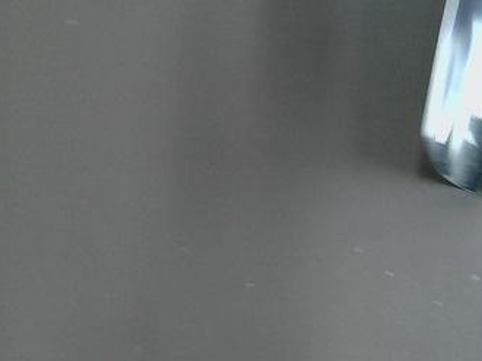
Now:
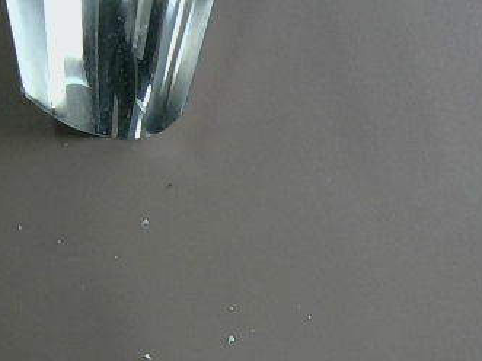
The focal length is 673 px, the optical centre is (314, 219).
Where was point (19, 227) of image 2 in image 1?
[360, 250]
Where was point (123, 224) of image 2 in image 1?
[453, 275]
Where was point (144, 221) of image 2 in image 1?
[473, 279]
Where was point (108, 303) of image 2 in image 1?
[418, 343]
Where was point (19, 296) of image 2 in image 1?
[341, 311]
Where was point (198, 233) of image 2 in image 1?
out of view
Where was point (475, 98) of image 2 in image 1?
out of view
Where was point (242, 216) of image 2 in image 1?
out of view
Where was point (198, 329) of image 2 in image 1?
out of view
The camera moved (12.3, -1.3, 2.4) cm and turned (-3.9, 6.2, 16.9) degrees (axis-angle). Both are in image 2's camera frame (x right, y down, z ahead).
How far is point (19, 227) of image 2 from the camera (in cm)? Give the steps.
Same point in image 1: (360, 250)
Lens distortion: small
Without the rotation = (360, 250) rotated by (3.9, -6.2, -16.9) degrees = (288, 201)
Shift in x = 288 − 19 = 269 px
Pixels from centre = 288 − 314 = -26 px
Depth = (focal length × move right − pixels from centre × move ahead) / shift = (673 × 12.3 − (-26) × 2.4) / 269 = (8277.9 − (-62.4)) / 269 = 8340.3 / 269 = 31.0 cm
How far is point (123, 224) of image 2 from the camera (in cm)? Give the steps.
Same point in image 1: (453, 275)
Lens distortion: small
Without the rotation = (453, 275) rotated by (3.9, -6.2, -16.9) degrees = (383, 198)
Shift in x = 383 − 123 = 260 px
Pixels from centre = 383 − 314 = 69 px
Depth = (focal length × move right − pixels from centre × move ahead) / shift = (673 × 12.3 − 69 × 2.4) / 260 = (8277.9 − 165.6) / 260 = 8112.3 / 260 = 31.2 cm
